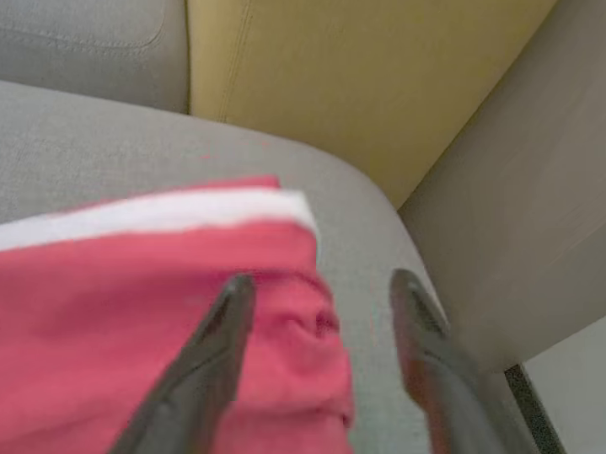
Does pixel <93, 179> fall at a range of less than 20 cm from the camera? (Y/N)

N

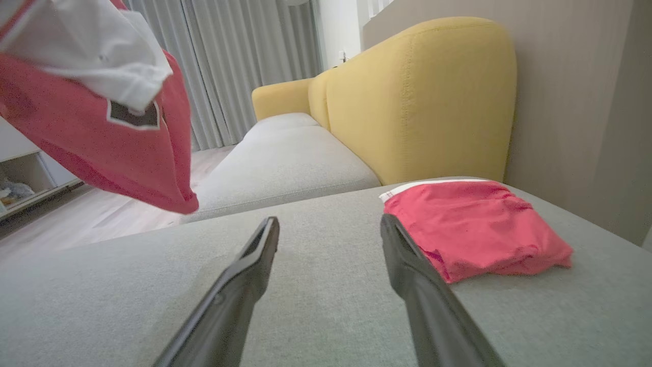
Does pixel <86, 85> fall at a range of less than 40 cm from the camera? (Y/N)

Y

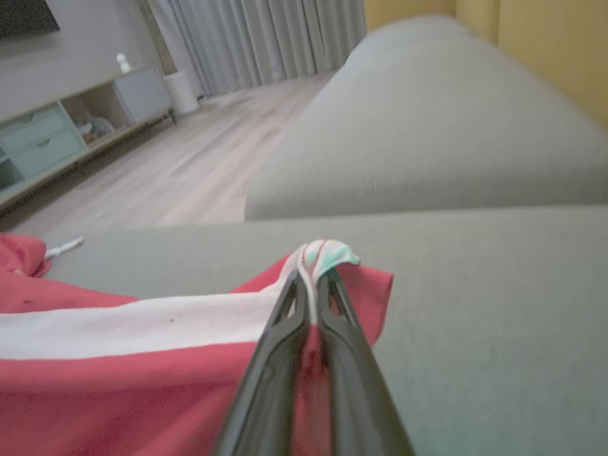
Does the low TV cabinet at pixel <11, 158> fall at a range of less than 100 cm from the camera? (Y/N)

N

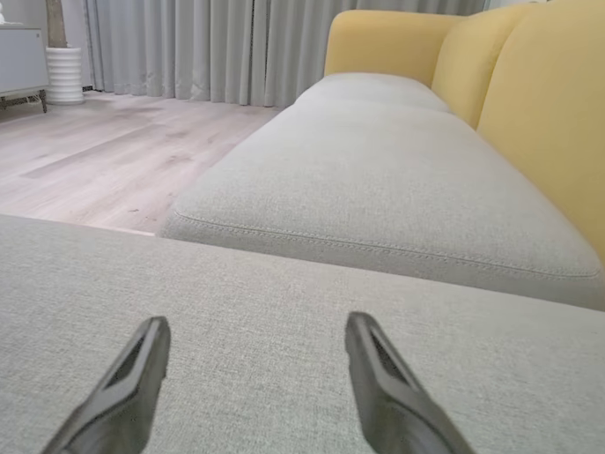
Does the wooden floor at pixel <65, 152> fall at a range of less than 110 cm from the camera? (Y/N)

N

